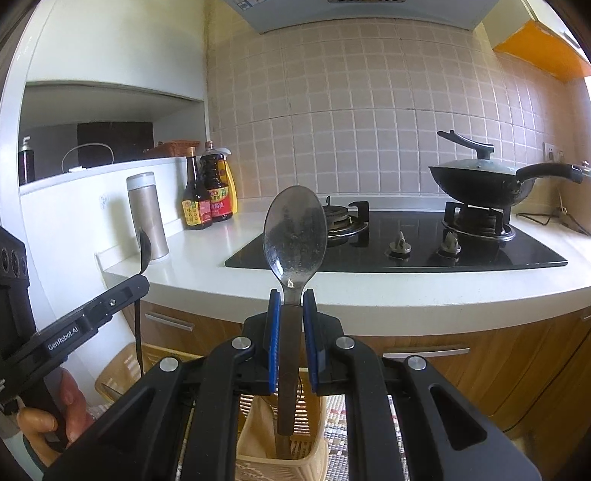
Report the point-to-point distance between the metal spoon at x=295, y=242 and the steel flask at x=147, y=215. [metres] Approx. 0.446 m.
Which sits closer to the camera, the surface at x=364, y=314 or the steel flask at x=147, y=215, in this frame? The surface at x=364, y=314.
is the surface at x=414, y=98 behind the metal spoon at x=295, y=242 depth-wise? Yes.
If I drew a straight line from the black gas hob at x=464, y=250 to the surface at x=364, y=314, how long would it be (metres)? Approx. 0.268 m.
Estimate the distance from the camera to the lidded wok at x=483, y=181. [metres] Approx. 0.351 m.
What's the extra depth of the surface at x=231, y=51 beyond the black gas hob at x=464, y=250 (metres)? Approx. 0.355 m.
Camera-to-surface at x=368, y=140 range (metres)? Approx. 0.732 m.
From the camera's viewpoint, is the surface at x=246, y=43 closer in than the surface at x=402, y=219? No.
